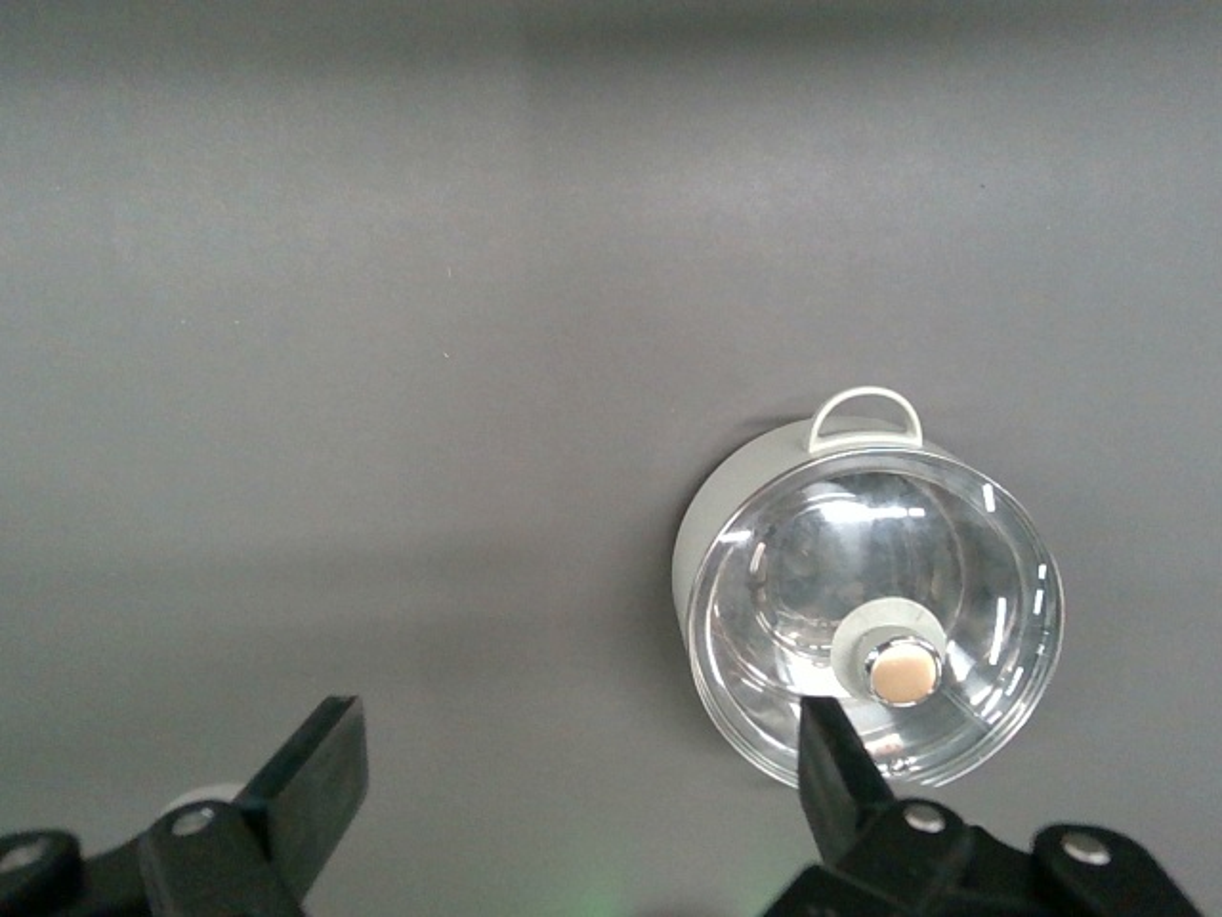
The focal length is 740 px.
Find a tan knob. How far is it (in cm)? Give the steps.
Location: (905, 667)
Edges: (869, 672), (940, 672)
Span in pixels = 940 - 869 = 71 px
True span ≈ 4.1 cm
Depth = focal length * true span / span in pixels = 740 * 4.1 / 71 = 42.7 cm
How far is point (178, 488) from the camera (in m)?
0.60
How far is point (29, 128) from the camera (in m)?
0.54
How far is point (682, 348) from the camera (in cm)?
56.9
